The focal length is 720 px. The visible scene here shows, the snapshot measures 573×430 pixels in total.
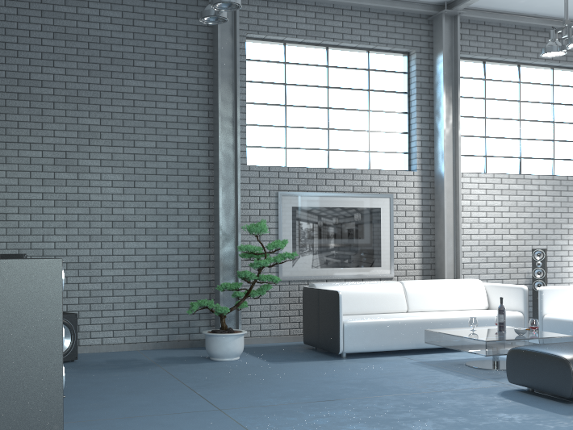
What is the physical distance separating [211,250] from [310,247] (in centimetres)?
118

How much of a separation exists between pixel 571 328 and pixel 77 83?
5.54 meters

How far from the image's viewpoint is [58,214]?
7.24 m

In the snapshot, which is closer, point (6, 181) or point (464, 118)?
point (6, 181)

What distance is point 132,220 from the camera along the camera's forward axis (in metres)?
7.53

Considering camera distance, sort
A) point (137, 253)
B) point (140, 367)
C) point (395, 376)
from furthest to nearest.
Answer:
point (137, 253)
point (140, 367)
point (395, 376)

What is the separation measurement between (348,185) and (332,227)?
0.55 meters

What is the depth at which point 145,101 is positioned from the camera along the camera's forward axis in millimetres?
7645

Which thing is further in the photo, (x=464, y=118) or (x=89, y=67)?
(x=464, y=118)

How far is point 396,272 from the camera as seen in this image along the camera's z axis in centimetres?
872

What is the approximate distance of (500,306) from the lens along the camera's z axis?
6.59m

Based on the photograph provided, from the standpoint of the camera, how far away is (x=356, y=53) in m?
8.86

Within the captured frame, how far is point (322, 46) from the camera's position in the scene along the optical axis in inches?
340

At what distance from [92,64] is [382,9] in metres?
3.47

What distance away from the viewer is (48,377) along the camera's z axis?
261 cm

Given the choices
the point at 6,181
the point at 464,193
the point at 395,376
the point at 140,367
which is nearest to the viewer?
the point at 395,376

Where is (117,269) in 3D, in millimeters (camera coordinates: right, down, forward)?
(-1783, 569, 7444)

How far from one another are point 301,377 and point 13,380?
11.8 ft

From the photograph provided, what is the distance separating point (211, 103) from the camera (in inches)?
312

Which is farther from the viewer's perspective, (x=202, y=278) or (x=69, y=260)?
(x=202, y=278)

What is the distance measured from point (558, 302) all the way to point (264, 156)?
3545 mm

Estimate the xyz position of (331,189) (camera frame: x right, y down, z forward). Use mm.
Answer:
(520, -290, 8432)

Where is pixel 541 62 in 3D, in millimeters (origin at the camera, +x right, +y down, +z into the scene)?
(3360, -2006, 9752)
